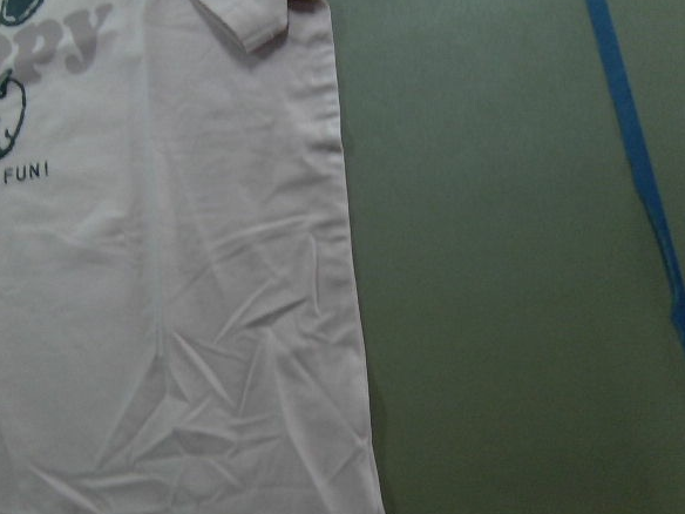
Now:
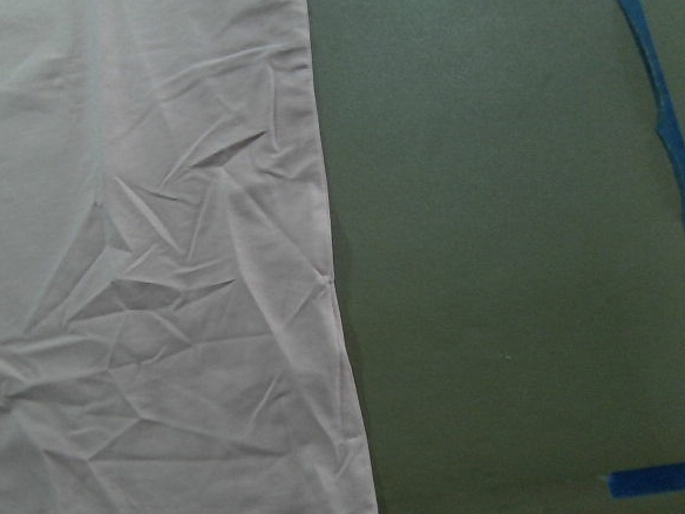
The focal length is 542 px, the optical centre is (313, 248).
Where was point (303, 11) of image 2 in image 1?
[341, 185]
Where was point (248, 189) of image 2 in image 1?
[293, 351]
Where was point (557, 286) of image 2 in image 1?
[571, 460]
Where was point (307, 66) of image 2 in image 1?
[346, 238]
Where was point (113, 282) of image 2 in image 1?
[173, 430]
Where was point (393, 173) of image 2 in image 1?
[424, 343]
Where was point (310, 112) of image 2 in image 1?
[348, 281]
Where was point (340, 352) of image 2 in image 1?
[378, 510]
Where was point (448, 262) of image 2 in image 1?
[473, 430]
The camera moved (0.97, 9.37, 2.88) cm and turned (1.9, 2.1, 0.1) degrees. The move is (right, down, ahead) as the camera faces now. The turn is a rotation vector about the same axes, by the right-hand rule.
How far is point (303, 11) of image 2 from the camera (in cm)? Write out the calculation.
Same point in image 1: (341, 185)
Lens distortion: small
With the camera's turn undone = (341, 185) rotated by (-1.9, -2.1, -0.1) degrees = (321, 203)
Disparity in y = 203 - 11 = 192 px
Pixels from centre = 203 - 248 = -45 px
Depth = (focal length * move down - pixels from centre * move ahead) / disparity = (542 * 9.37 - (-45) * 2.88) / 192 = (5078.54 - (-129.6)) / 192 = 5208.14 / 192 = 27.1 cm
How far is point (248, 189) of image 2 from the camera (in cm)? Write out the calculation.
Same point in image 1: (293, 351)
Lens distortion: small
With the camera's turn undone = (293, 351) rotated by (-1.9, -2.1, -0.1) degrees = (273, 370)
Disparity in y = 370 - 189 = 181 px
Pixels from centre = 370 - 248 = 122 px
Depth = (focal length * move down - pixels from centre * move ahead) / disparity = (542 * 9.37 - 122 * 2.88) / 181 = (5078.54 - 351.36) / 181 = 4727.18 / 181 = 26.1 cm
